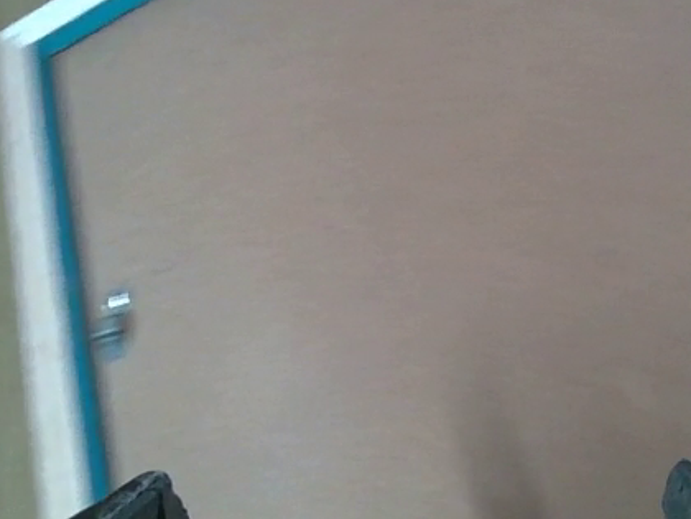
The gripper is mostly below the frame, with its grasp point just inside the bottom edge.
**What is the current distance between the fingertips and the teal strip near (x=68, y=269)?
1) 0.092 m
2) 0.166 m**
2)

